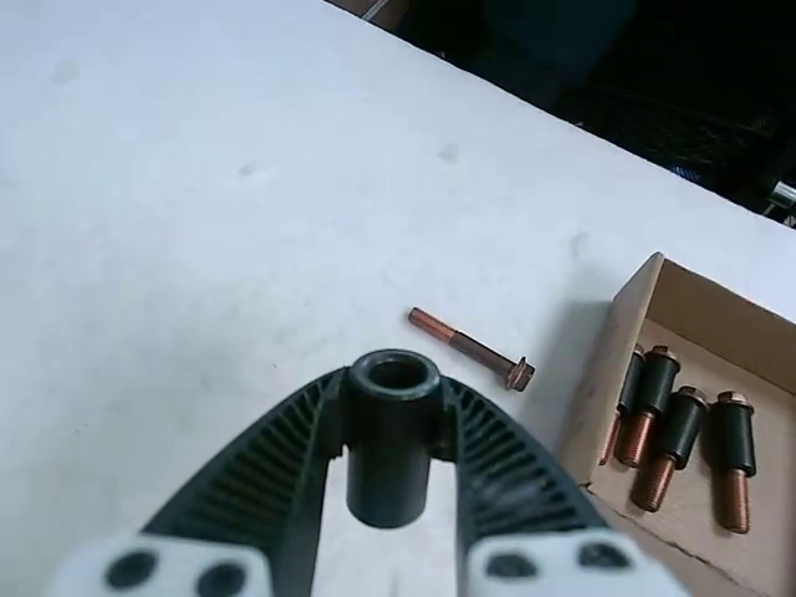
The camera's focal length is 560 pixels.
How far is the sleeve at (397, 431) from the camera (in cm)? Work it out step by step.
Physical size ~ 4.2 cm
Edges: (393, 349), (403, 526)
Apparent size = sqrt((403 - 393)**2 + (526 - 349)**2) = 177 px
Depth = focal length * physical size / apparent size = 560 * 4.2 / 177 = 13.3 cm
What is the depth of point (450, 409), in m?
0.12
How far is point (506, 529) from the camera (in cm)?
8.3
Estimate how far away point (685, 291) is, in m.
0.32
